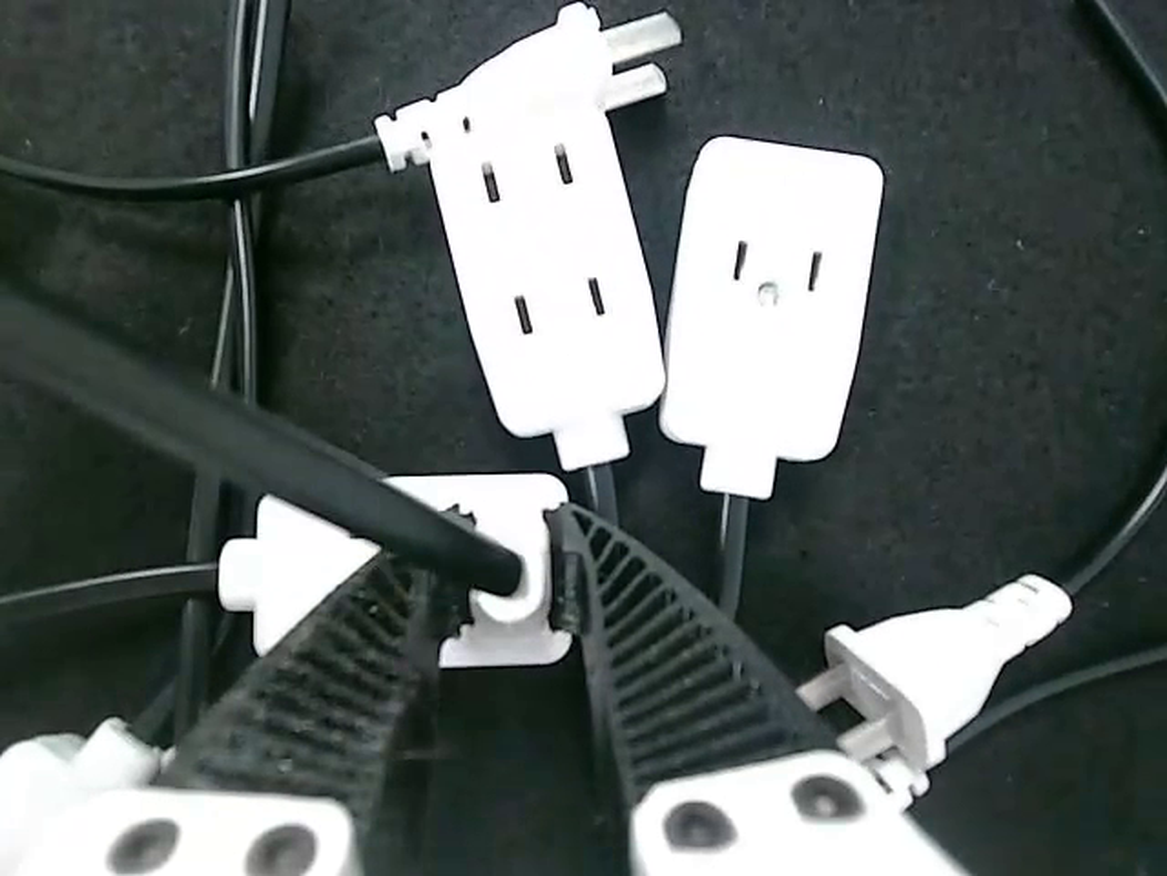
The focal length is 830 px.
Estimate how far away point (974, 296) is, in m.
0.148
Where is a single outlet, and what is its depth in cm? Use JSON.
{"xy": [774, 303], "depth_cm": 13.0}
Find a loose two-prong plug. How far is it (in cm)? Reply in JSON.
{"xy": [930, 667], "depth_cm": 12.9}
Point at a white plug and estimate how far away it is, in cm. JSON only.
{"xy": [285, 557], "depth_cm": 12.1}
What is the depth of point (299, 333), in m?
0.147
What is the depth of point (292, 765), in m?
0.082
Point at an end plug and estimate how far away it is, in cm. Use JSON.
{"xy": [566, 72], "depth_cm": 13.0}
